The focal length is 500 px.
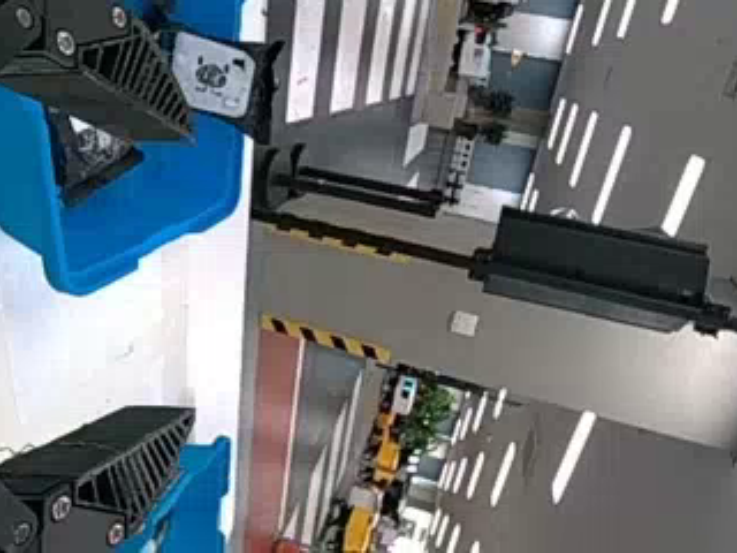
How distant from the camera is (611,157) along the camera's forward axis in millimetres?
6223

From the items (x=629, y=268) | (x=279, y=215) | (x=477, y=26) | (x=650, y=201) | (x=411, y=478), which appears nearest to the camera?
(x=629, y=268)

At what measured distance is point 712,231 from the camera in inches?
134.43

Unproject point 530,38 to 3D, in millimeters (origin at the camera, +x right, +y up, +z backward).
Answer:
(3232, 4758, -9817)

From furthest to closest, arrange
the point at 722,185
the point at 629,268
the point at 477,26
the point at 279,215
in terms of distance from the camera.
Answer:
1. the point at 477,26
2. the point at 722,185
3. the point at 279,215
4. the point at 629,268

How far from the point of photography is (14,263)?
361 mm

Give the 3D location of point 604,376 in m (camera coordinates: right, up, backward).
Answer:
(1.241, -0.528, -2.600)

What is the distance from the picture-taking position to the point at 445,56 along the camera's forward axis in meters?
6.88

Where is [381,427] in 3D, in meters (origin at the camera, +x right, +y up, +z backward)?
(0.245, -2.926, -9.658)

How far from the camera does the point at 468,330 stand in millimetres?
2705

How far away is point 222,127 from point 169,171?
0.07 metres

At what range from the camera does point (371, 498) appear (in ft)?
29.25

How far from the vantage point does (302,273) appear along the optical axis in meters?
2.83

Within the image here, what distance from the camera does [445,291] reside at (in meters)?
2.65

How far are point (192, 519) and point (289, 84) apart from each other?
235.1 cm

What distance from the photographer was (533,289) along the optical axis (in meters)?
1.82

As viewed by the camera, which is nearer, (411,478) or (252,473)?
(252,473)

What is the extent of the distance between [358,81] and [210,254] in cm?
351.1

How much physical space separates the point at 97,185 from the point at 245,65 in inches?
6.10

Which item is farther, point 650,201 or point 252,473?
point 650,201

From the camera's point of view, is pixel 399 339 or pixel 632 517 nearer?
pixel 399 339

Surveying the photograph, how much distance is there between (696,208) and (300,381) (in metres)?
3.42

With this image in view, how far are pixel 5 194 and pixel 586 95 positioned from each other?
9.63 metres
